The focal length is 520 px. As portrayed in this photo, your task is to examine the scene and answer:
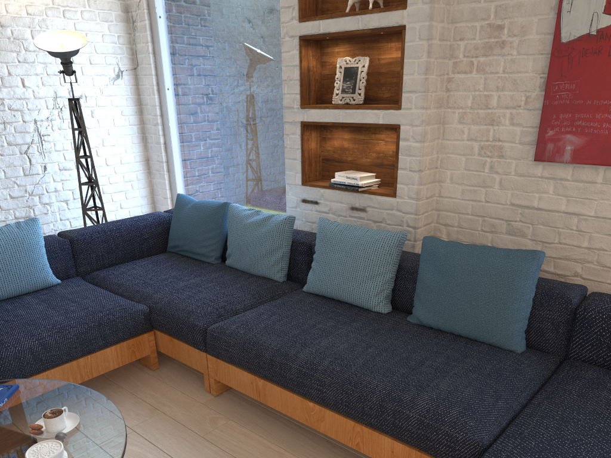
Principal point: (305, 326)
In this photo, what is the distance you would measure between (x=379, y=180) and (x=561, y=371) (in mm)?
1496

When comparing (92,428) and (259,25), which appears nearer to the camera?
(92,428)

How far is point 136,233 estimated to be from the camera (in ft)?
11.4

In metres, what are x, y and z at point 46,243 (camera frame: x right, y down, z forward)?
(-1.54, -0.49, 3.10)

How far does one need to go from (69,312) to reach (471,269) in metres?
1.97

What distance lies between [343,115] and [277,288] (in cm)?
102

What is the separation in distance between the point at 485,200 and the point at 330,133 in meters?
1.06

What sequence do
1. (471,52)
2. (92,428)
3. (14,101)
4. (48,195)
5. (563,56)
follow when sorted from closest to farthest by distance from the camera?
1. (92,428)
2. (563,56)
3. (471,52)
4. (14,101)
5. (48,195)

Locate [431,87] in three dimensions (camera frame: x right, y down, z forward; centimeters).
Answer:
(61, -116, 253)

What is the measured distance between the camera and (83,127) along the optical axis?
366 centimetres

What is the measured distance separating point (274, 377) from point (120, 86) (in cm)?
318

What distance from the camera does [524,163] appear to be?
2.48 metres

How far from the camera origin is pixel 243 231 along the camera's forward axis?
3118 millimetres

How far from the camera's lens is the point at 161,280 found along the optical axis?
10.1 ft

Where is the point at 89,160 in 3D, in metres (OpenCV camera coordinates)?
(-1.72, -1.32, 4.14)

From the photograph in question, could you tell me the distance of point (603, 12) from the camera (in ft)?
6.80

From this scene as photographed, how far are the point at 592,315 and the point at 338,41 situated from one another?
6.64ft

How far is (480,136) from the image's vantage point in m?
2.58

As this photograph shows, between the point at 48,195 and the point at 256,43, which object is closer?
the point at 256,43

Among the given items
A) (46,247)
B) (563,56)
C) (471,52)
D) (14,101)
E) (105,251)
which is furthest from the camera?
(14,101)

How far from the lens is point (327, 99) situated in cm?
310

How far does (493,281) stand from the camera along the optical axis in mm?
2154

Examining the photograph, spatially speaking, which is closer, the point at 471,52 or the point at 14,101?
the point at 471,52
